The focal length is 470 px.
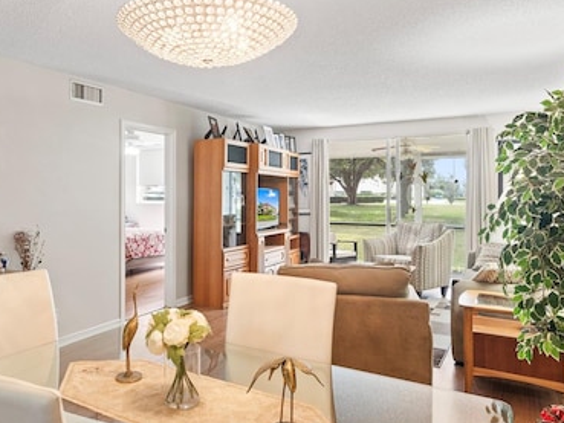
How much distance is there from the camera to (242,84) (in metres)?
4.42

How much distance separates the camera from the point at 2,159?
339 centimetres

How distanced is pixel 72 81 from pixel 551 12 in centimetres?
352

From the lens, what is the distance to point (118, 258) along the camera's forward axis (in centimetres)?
451

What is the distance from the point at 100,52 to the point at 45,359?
223cm

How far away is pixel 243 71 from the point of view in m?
3.94

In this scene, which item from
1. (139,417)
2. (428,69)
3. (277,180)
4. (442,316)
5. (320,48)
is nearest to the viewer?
(139,417)

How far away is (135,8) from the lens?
1509 millimetres

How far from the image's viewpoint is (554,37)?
3.33 metres

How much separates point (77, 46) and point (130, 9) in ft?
6.31

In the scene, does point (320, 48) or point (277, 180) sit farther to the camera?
point (277, 180)

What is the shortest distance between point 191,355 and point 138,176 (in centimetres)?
783

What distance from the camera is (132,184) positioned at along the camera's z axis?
9411 millimetres

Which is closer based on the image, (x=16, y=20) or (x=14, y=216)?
(x=16, y=20)

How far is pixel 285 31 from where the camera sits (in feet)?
5.54

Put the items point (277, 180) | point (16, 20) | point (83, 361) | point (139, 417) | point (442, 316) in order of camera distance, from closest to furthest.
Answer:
point (139, 417) → point (83, 361) → point (16, 20) → point (442, 316) → point (277, 180)

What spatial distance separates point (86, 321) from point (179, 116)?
249cm

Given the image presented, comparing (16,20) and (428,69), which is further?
(428,69)

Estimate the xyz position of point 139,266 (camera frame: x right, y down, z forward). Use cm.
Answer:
(-241, 93, 781)

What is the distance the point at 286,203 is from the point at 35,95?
3.93 m

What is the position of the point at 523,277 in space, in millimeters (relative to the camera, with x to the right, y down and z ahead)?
(1010, 277, 2131)

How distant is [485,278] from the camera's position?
12.7 feet

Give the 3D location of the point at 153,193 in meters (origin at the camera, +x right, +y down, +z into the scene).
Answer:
(-2.58, -0.37, 9.24)
